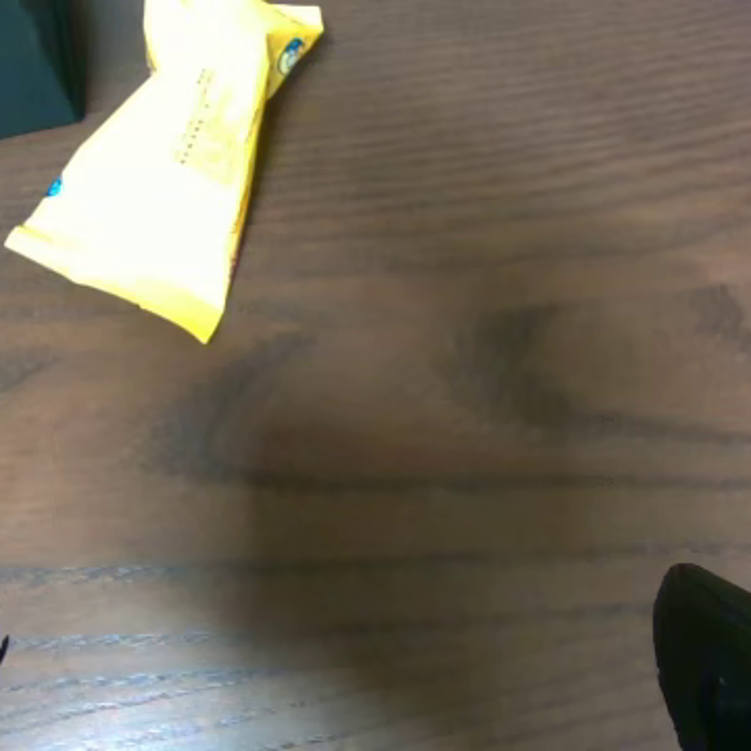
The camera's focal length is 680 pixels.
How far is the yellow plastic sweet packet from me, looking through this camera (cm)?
20.3 cm
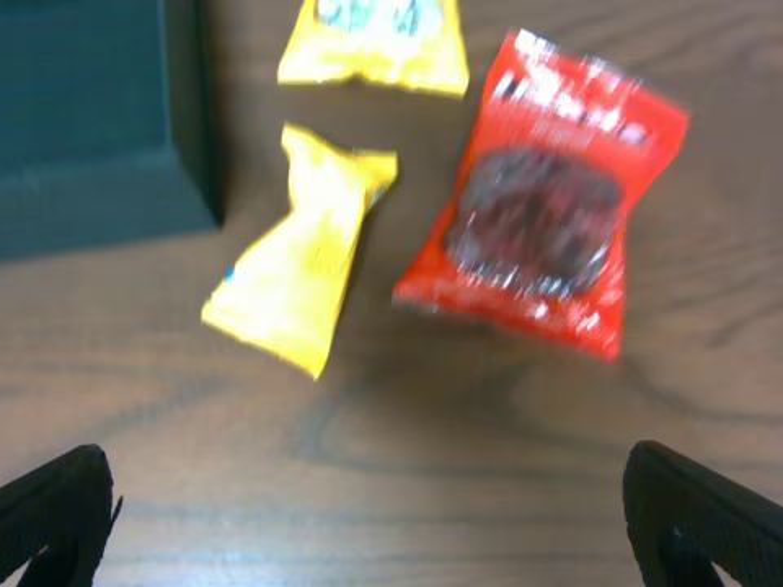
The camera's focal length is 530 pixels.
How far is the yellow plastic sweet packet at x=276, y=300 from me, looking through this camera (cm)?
26.3 cm
